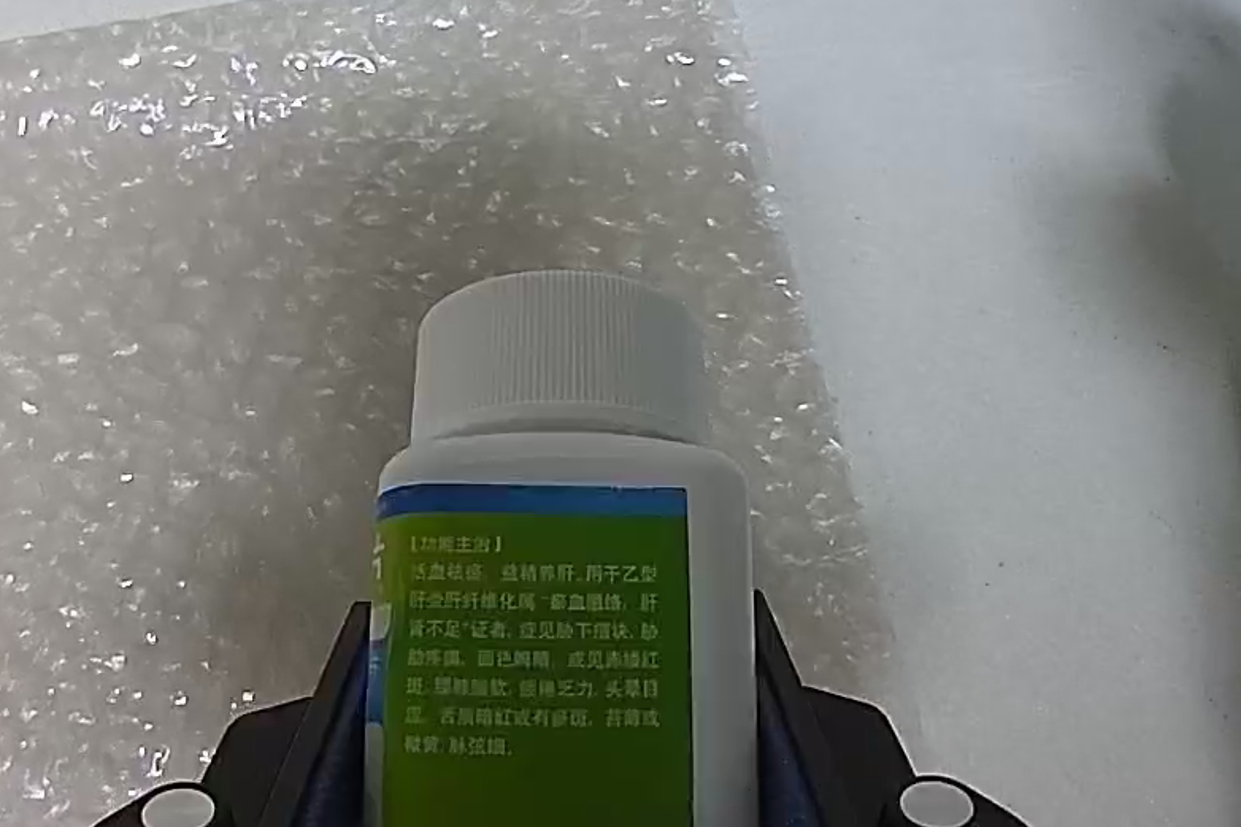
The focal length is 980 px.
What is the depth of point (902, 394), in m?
0.20
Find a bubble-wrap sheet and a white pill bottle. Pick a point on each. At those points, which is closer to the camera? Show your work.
Bubble-wrap sheet: at (132, 276), depth ≈ 19.0 cm
White pill bottle: at (564, 542), depth ≈ 9.6 cm
Comparison: 9.6 < 19.0
Closer to the camera: white pill bottle
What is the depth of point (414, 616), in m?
0.09
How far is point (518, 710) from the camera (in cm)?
9.0
